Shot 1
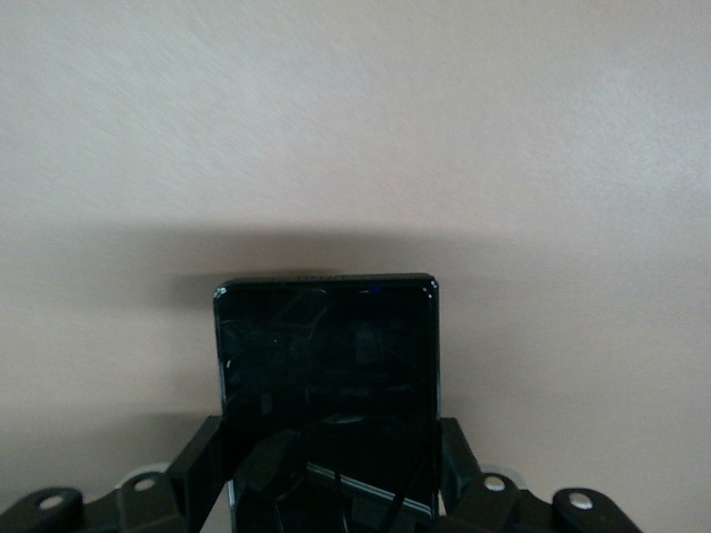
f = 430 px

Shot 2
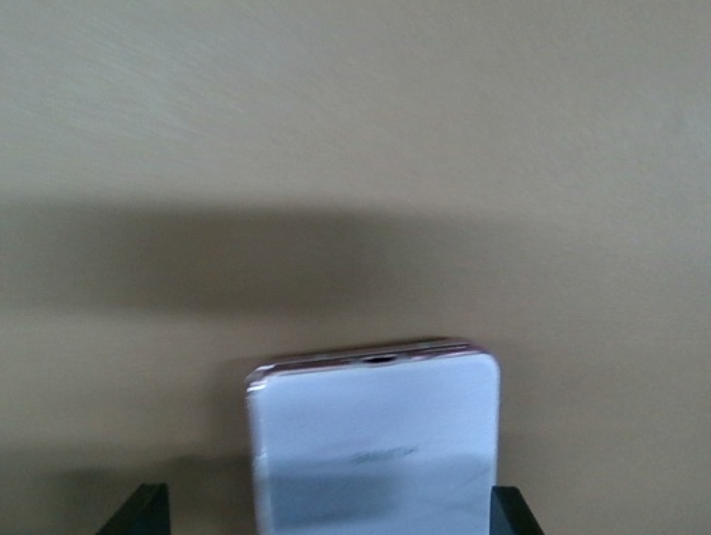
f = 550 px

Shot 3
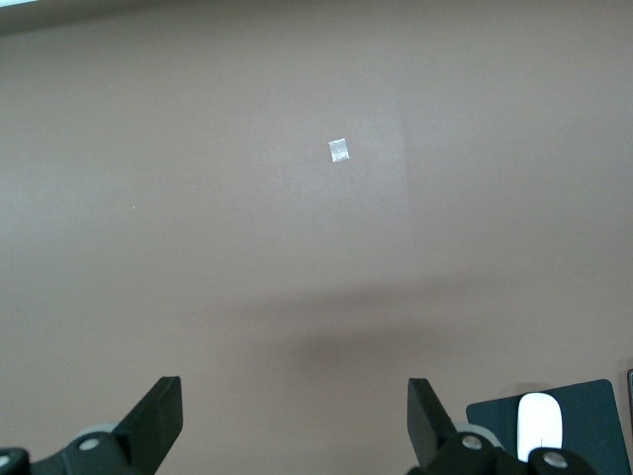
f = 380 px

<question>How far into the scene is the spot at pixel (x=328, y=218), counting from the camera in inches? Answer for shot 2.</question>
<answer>Roughly 6.3 inches.</answer>
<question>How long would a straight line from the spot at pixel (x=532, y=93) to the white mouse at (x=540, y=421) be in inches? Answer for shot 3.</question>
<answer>I get 17.9 inches.</answer>
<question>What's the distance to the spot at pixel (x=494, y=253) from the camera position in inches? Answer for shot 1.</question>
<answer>The depth is 6.9 inches.</answer>
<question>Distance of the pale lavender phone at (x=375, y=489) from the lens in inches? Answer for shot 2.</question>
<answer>Estimated at 6.1 inches.</answer>
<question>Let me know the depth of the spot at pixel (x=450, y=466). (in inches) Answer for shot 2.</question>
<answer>About 6.3 inches from the camera.</answer>
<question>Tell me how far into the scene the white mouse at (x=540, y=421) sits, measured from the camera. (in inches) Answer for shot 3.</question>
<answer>It's 21.0 inches away.</answer>
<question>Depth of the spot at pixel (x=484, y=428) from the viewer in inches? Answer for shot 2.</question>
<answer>It's 6.3 inches away.</answer>
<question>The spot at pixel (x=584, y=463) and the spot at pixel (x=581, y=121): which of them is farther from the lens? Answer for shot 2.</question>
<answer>Probably the spot at pixel (x=584, y=463).</answer>
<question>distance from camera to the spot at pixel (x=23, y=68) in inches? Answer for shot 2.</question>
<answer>Somewhere near 5.3 inches.</answer>
